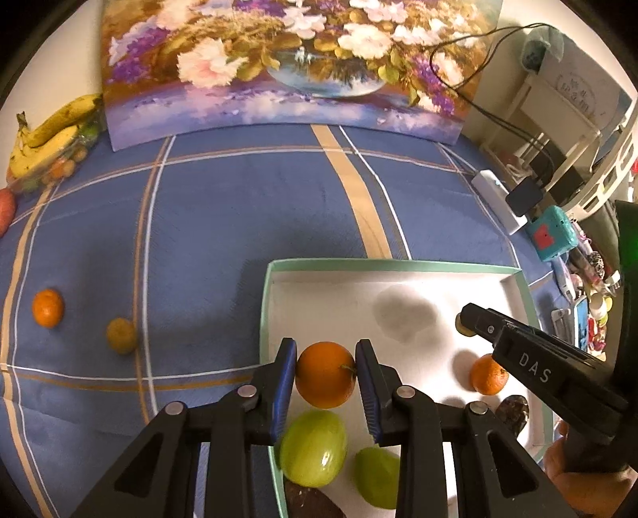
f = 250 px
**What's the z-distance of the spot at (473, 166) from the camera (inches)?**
The spot at (473, 166) sits about 14.5 inches away.

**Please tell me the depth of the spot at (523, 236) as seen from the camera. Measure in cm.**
Its depth is about 31.5 centimetres.

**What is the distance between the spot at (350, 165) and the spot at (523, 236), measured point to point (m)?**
The distance is about 0.328 metres.

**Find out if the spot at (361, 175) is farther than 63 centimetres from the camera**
No.

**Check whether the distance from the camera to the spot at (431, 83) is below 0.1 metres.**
No.

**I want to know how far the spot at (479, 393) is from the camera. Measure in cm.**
Somewhere near 16.8 centimetres.

